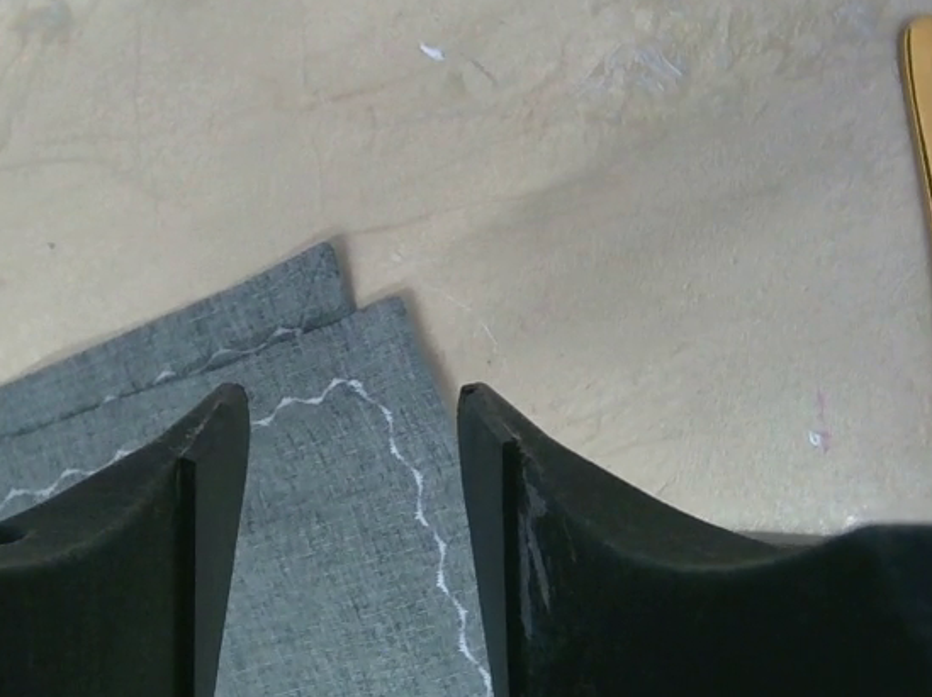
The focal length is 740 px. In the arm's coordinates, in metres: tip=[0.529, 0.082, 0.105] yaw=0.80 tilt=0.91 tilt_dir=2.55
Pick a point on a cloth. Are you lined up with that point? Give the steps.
Cloth: pixel (353, 623)
Where the gripper would land if lowered vertically: (416, 368)
Offset right in the picture ~ -0.022 m
Offset up in the picture ~ -0.085 m
Picture right, in the arm's axes = (cos(yaw), sin(yaw)) = (cos(0.80), sin(0.80)) = (0.697, 0.717)
Picture up, in the arm's axes = (-sin(yaw), cos(yaw)) = (-0.717, 0.697)
Move = offset right * picture right + offset up * picture up = -0.022 * (0.697, 0.717) + (-0.085) * (-0.717, 0.697) = (0.046, -0.075) m
New position = tip + move = (0.529, 0.082) + (0.046, -0.075) = (0.575, 0.007) m
Length of the move = sqrt(0.046**2 + (-0.075)**2) = 0.088 m
Lined up (within 0.02 m)? 0.088 >= 0.02, so no
